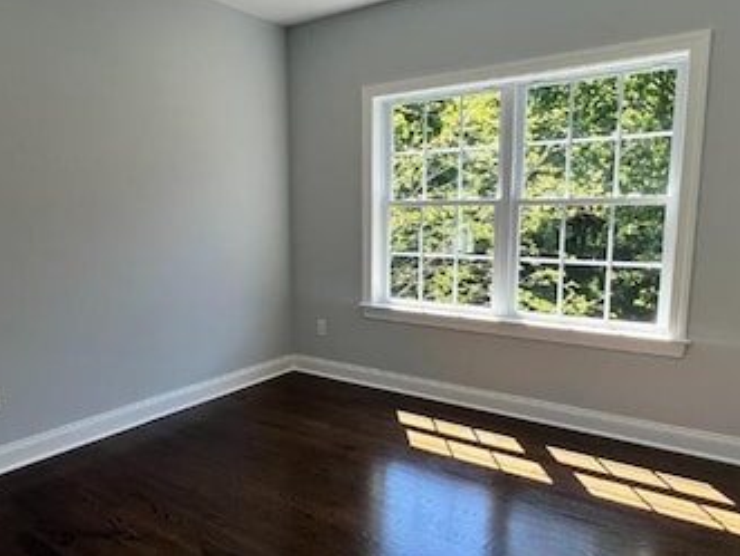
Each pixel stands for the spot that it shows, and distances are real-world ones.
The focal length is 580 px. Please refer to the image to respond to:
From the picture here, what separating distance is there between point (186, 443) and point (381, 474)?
3.68 ft

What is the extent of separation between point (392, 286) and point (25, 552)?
2776 millimetres

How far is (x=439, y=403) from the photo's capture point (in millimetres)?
3894

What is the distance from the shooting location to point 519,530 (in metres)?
2.40

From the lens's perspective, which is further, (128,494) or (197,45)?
(197,45)

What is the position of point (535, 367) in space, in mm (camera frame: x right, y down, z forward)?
(966, 543, 3571)

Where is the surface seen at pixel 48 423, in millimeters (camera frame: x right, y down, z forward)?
(-1745, 785, 2938)

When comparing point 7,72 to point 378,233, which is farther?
point 378,233

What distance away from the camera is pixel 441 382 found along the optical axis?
392 cm

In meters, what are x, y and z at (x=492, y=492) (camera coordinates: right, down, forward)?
(0.55, 0.99, 2.70)

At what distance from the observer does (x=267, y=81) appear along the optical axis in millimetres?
4210

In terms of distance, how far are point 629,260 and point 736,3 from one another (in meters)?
1.28

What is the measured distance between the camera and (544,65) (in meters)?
3.38

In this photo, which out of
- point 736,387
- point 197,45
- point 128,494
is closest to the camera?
point 128,494

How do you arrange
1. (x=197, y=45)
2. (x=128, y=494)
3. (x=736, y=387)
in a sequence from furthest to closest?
(x=197, y=45), (x=736, y=387), (x=128, y=494)

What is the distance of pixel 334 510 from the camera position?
8.19ft

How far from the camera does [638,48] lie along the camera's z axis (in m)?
3.14

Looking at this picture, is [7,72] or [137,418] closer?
[7,72]

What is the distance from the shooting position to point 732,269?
3021 mm

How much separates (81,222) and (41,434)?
3.81ft

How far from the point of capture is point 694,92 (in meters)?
3.02

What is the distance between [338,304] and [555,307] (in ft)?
5.10

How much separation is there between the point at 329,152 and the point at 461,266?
4.22 ft
